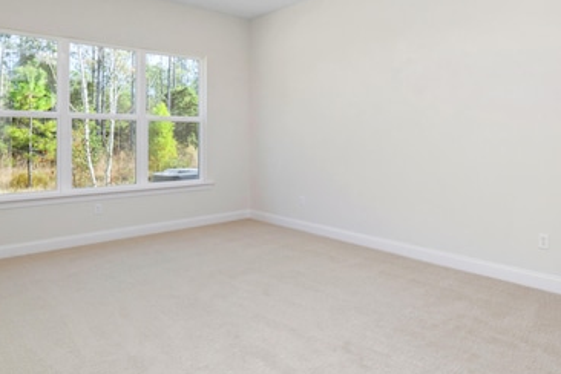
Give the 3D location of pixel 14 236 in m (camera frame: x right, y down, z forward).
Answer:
(-2.59, 0.47, 4.33)

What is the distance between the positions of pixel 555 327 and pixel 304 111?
3421 mm

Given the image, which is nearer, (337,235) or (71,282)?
(71,282)

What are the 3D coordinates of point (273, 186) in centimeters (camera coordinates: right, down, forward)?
(-8, -3, 580)

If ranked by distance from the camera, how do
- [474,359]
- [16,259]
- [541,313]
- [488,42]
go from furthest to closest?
[16,259]
[488,42]
[541,313]
[474,359]

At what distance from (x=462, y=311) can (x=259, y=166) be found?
3.60 meters

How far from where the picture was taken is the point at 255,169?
6.09 metres

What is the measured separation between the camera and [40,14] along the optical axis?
13.9 ft

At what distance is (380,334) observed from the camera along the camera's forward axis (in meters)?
2.61

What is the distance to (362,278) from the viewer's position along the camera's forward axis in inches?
143

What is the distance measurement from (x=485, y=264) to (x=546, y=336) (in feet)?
3.61

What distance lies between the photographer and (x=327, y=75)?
488cm

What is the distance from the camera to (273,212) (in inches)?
230

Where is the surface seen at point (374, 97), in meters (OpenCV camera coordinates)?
(0.99, -0.94, 4.39)

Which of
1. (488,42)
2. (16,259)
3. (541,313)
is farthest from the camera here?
(16,259)

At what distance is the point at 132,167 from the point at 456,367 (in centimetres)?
409

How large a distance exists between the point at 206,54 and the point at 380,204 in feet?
9.79

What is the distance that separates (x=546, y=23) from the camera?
3.08 m

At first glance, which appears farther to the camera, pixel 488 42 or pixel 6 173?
pixel 6 173

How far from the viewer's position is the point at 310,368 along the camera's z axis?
2.25 meters

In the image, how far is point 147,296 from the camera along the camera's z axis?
3.26 m

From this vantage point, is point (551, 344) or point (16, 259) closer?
point (551, 344)

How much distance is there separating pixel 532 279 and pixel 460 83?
1.70m
